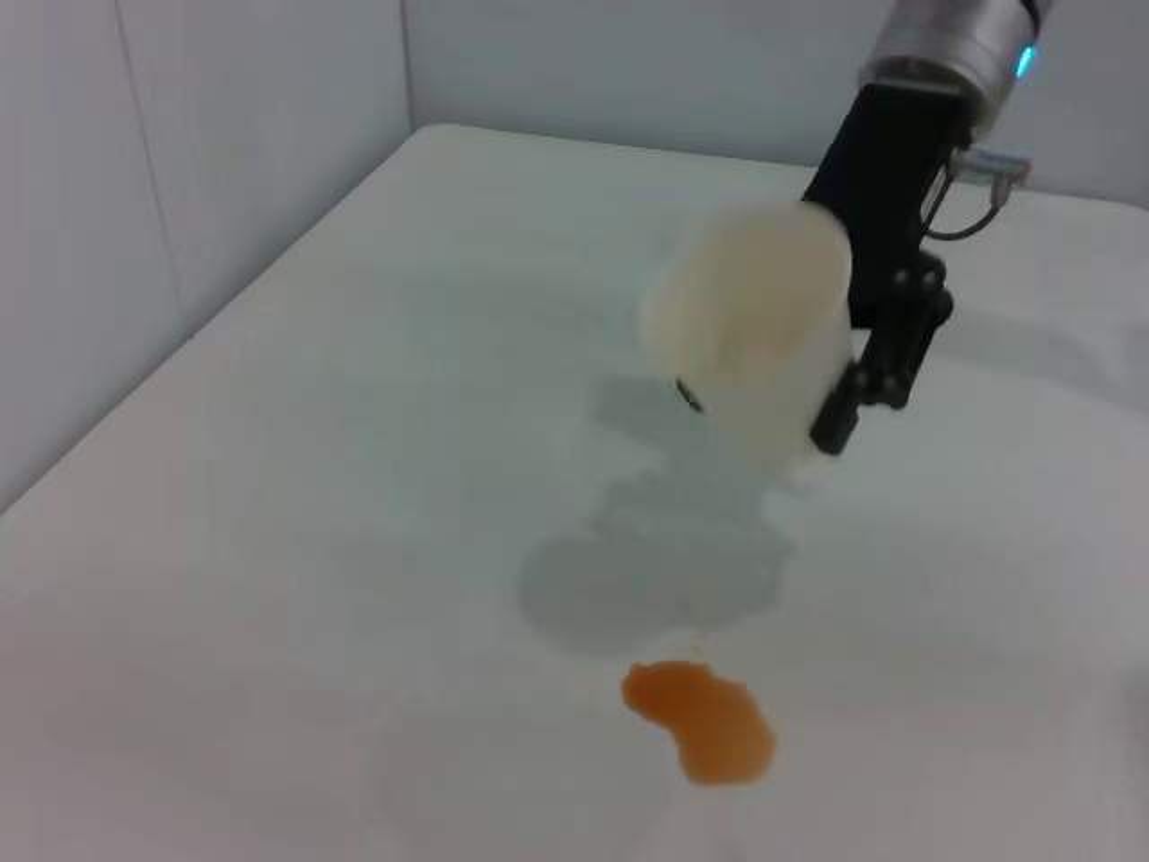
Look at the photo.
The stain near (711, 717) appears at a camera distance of 0.436 metres.
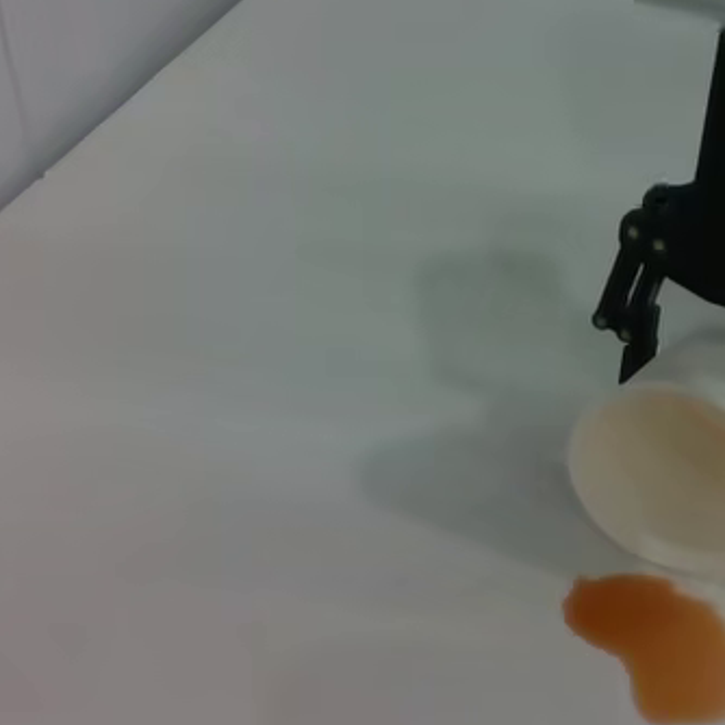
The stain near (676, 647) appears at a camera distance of 0.428 metres.
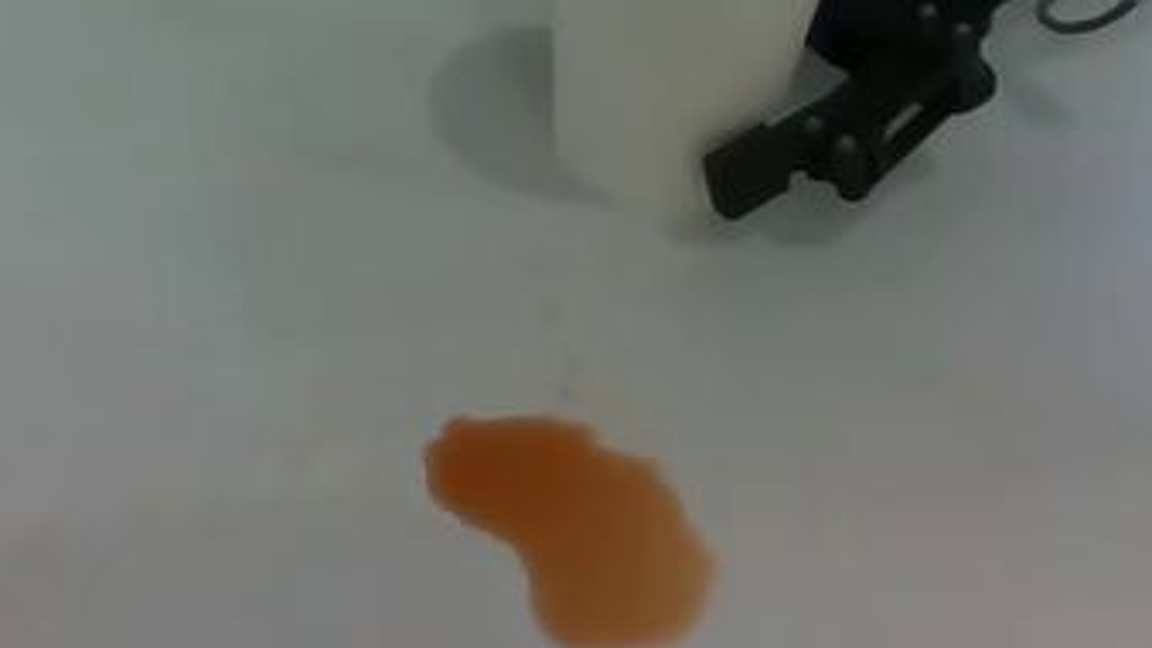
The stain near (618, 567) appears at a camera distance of 0.431 metres.
